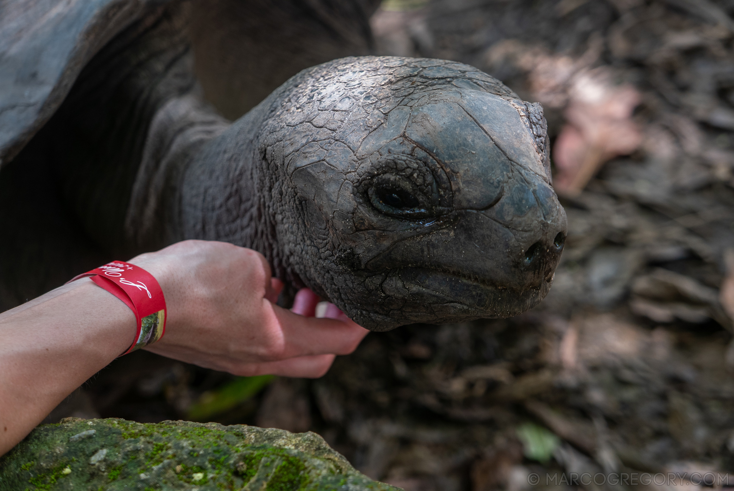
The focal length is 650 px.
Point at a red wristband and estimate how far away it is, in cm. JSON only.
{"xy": [134, 298], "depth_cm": 35.9}
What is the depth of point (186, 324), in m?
0.396
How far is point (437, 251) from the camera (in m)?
0.336
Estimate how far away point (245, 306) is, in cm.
41.6
